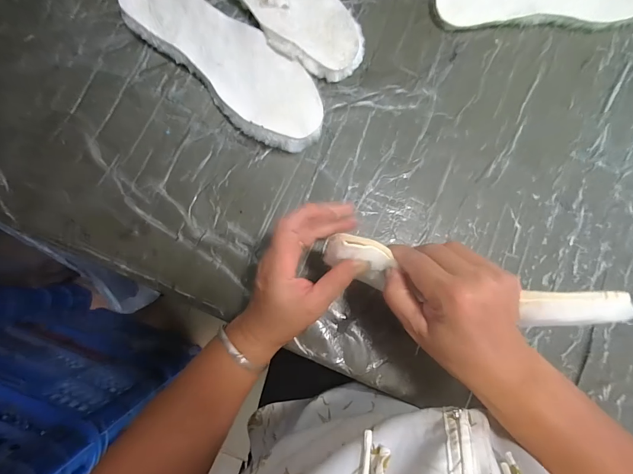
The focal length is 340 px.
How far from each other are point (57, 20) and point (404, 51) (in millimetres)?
411

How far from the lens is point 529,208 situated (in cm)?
38.3

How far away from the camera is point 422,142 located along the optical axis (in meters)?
0.39

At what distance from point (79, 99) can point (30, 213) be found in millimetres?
137

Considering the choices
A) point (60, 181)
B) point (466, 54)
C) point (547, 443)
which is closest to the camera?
point (547, 443)

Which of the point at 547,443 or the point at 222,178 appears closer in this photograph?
the point at 547,443

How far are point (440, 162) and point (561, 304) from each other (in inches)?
7.39

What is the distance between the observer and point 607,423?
24.1 cm

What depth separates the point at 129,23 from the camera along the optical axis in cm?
38.1

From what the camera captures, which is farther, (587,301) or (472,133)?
(472,133)

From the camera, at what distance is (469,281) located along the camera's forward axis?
23.5 cm

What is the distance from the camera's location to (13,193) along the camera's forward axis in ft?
1.17

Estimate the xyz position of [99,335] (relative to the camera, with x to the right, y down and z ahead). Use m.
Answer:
(-0.701, 0.319, 1.083)

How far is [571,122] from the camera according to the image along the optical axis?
0.40 meters

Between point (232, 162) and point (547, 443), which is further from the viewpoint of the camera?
point (232, 162)

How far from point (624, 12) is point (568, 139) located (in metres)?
0.16

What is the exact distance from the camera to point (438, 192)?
384 mm

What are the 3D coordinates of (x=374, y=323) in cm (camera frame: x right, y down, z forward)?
(6.0, 9.1, 35.8)

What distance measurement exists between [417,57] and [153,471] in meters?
0.49

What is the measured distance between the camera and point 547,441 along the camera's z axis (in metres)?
0.23

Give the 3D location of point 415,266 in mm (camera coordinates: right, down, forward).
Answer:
(75, 22, 260)

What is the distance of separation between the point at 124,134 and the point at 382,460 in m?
0.40

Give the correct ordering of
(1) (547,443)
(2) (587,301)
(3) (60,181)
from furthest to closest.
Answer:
(3) (60,181)
(2) (587,301)
(1) (547,443)
